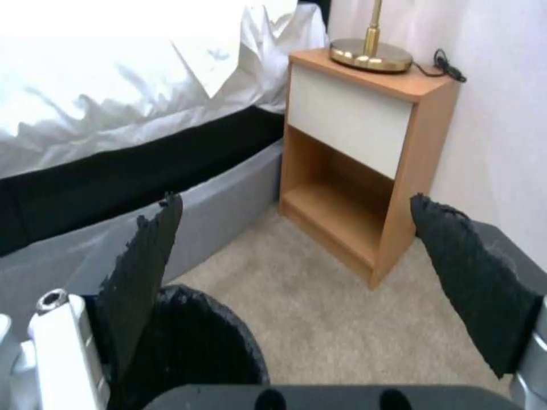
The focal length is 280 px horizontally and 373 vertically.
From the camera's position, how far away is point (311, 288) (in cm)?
80.7

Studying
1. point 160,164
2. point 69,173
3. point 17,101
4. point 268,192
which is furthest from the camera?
point 268,192

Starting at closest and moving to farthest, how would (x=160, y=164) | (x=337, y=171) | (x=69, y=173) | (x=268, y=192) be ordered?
(x=69, y=173) → (x=160, y=164) → (x=268, y=192) → (x=337, y=171)

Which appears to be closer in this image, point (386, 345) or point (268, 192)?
point (386, 345)

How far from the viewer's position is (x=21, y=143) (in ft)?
1.510

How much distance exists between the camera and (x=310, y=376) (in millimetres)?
629

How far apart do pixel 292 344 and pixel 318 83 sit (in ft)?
1.714

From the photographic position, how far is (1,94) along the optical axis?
1.401 ft

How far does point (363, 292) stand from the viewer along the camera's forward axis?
81.2 cm

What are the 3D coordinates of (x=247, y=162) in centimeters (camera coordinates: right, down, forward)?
(-8.7, -10.2, 89.1)

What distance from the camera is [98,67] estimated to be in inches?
20.03

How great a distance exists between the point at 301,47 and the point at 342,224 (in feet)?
1.593

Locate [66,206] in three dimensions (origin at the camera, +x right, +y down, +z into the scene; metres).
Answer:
(-0.445, 0.003, 0.587)

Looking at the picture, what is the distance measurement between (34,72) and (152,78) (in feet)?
0.629

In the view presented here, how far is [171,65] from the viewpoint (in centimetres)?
59.7

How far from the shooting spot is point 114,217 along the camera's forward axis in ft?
2.161

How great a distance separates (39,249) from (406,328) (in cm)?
87.8

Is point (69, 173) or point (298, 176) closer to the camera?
point (69, 173)

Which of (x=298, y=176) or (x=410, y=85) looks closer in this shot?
(x=410, y=85)

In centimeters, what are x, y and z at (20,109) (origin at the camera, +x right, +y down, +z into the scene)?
(-41.1, -11.5, 44.5)

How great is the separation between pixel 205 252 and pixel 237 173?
0.204 m

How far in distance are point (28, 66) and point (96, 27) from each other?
118mm

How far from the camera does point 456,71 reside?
74.2cm
